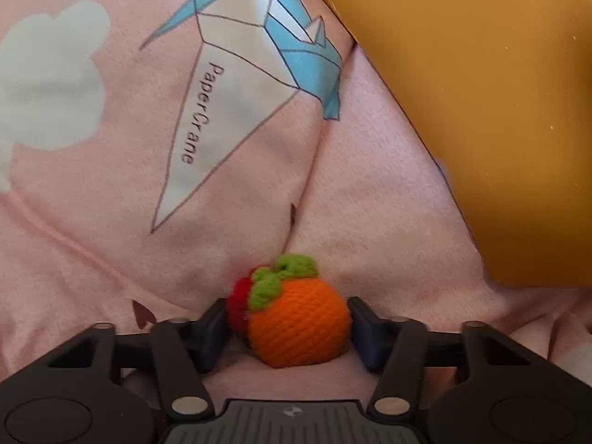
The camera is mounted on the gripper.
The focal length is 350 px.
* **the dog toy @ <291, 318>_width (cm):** 3.9
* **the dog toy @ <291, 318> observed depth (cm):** 12.2
